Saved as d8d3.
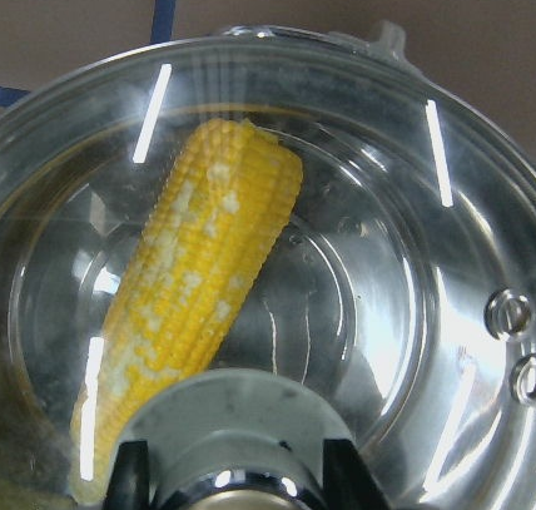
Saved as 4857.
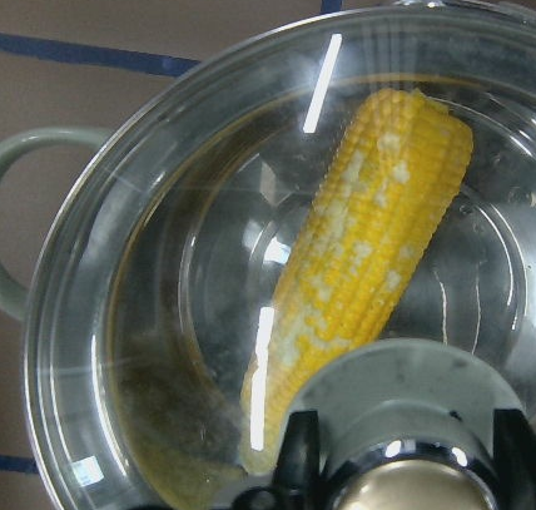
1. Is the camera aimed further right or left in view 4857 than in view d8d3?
left
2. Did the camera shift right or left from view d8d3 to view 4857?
left
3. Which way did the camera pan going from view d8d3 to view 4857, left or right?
left
